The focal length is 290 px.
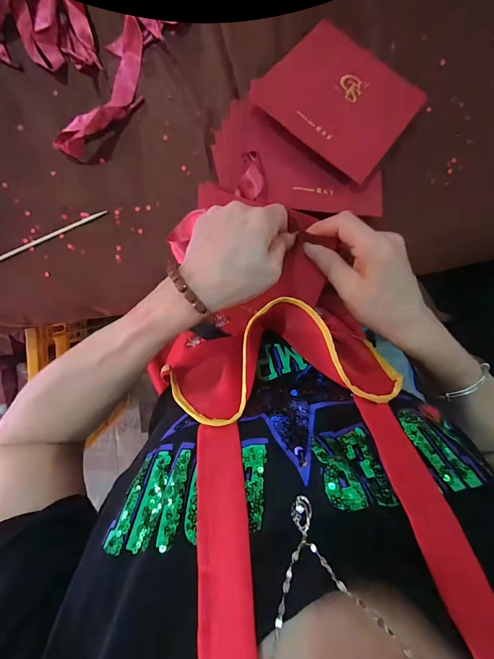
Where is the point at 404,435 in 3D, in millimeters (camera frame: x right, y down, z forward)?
(92, 61, 171)

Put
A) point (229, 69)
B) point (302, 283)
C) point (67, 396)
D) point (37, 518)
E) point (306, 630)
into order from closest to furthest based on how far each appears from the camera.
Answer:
1. point (306, 630)
2. point (37, 518)
3. point (67, 396)
4. point (302, 283)
5. point (229, 69)

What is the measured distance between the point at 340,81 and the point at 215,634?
431mm

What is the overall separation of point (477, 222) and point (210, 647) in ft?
1.526

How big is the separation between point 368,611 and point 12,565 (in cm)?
18.1

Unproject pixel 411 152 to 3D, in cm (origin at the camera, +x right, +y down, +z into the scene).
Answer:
(18.9, -20.3, 33.6)

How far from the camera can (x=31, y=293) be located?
34.7cm

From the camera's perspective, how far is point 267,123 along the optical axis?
0.285 metres

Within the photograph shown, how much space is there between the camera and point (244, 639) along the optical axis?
4.34 inches

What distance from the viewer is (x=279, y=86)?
0.946ft

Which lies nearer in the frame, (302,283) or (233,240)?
(233,240)

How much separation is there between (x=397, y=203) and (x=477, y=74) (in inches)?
5.99

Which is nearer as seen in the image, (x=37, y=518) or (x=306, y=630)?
(x=306, y=630)

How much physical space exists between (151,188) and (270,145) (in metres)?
0.145

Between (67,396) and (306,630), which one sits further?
(67,396)

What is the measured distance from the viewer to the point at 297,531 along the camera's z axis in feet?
0.451

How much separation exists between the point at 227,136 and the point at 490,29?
31.0 cm

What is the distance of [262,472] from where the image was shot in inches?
6.38

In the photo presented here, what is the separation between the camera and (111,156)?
0.332m

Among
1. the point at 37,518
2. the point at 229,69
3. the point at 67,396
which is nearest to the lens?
the point at 37,518

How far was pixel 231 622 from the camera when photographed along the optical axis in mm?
115

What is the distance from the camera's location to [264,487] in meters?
0.155

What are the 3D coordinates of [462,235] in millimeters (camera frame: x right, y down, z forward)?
(270, -118, 368)
